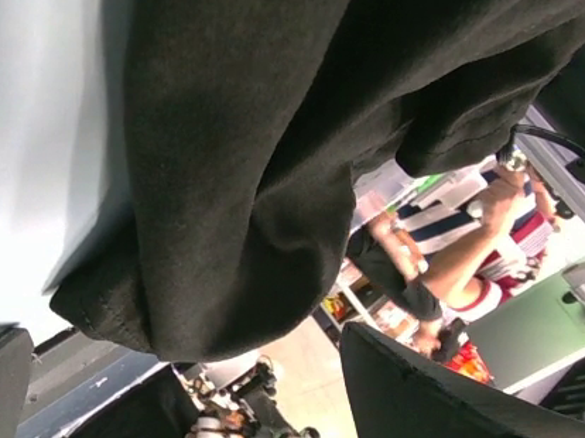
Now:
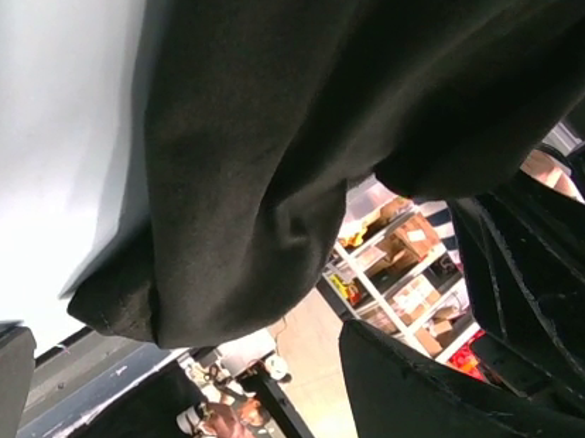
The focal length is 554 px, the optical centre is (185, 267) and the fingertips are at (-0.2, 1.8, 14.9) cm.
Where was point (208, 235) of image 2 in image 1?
[198, 230]
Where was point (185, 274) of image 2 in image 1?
[171, 275]
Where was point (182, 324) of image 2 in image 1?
[171, 331]
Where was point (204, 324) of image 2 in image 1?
[194, 332]
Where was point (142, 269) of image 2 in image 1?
[121, 261]
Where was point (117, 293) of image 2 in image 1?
[97, 287]
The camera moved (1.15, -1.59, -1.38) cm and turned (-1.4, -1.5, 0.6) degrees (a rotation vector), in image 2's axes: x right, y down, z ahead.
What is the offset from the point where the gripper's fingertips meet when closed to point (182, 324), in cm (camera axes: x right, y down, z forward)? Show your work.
Same point in image 1: (171, 331)
Lens distortion: small
Without the rotation = (171, 331) rotated by (1.4, 1.5, -0.6) degrees = (186, 317)
Parallax in y = 317 - 324 = -7 px, too small to triangulate
Depth ≈ 16.1 cm
Right of the camera = (x - centre x) · depth / focal length = (182 - 185) · 16.1 / 554 = -0.1 cm
Down from the camera = (y - centre y) · depth / focal length = (324 - 267) · 16.1 / 554 = 1.7 cm
From the fingertips = (right, down, depth) - fingertips = (-0.1, 1.7, 16.1) - (-0.2, 1.8, 14.9) = (0.1, -0.1, 1.2) cm
Would closing now pinch that exact spot? maybe
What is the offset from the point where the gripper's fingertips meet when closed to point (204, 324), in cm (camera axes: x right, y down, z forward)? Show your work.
Same point in image 1: (194, 332)
Lens distortion: small
Without the rotation = (194, 332) rotated by (1.4, 1.5, -0.6) degrees = (209, 318)
Parallax in y = 318 - 324 = -6 px, too small to triangulate
Depth ≈ 16.4 cm
Right of the camera = (x - centre x) · depth / focal length = (204 - 185) · 16.4 / 554 = 0.6 cm
Down from the camera = (y - centre y) · depth / focal length = (324 - 267) · 16.4 / 554 = 1.7 cm
From the fingertips = (right, down, depth) - fingertips = (0.6, 1.7, 16.4) - (-0.2, 1.8, 14.9) = (0.8, -0.1, 1.5) cm
Would closing now pinch that exact spot? maybe
